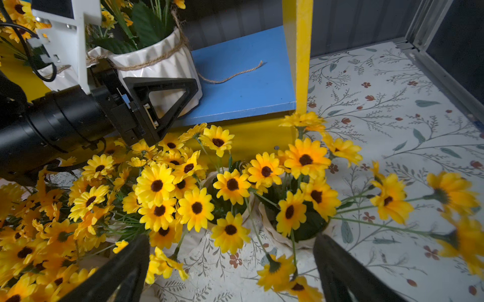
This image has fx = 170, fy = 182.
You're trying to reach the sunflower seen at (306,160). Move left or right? Right
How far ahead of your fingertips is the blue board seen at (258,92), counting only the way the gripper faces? 17.1 cm
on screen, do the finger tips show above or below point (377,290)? Above
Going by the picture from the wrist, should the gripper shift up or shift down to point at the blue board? Up
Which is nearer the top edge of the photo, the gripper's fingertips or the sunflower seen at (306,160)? The sunflower seen at (306,160)
